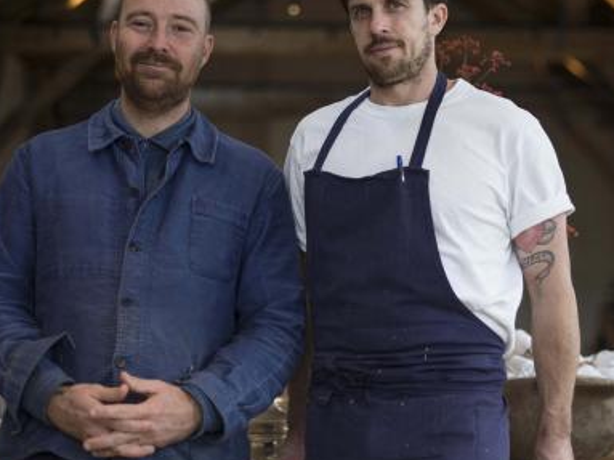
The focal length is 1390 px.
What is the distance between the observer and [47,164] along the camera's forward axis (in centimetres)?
214

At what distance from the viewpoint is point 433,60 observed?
2.15m

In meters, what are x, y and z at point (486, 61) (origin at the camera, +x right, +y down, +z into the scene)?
(0.34, -0.32, 2.63)

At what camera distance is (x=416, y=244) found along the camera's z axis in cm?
204

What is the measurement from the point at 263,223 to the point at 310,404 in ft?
0.94

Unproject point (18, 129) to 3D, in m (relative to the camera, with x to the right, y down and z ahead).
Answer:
(-2.67, -0.94, 13.02)

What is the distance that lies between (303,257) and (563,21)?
1053 cm

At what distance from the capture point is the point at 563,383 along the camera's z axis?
2.11 m

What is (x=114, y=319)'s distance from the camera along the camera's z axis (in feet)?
6.64

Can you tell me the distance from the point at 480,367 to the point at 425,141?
0.35 metres

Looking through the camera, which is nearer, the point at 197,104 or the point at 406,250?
the point at 406,250

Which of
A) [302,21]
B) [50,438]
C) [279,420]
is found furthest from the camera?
[302,21]

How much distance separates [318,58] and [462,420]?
46.3 feet

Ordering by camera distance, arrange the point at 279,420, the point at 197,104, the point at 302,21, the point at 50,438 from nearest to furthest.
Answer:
1. the point at 50,438
2. the point at 279,420
3. the point at 302,21
4. the point at 197,104

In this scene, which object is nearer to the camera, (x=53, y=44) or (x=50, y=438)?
(x=50, y=438)

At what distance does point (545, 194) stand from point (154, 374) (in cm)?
63

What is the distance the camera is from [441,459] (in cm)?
197

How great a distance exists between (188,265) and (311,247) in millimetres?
201

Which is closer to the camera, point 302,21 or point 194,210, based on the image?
point 194,210

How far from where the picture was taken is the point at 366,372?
2.02 metres

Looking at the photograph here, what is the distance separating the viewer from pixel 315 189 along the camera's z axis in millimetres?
2140

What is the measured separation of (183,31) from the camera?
6.94ft

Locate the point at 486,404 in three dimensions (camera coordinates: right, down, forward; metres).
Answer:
(0.26, 0.25, 2.00)
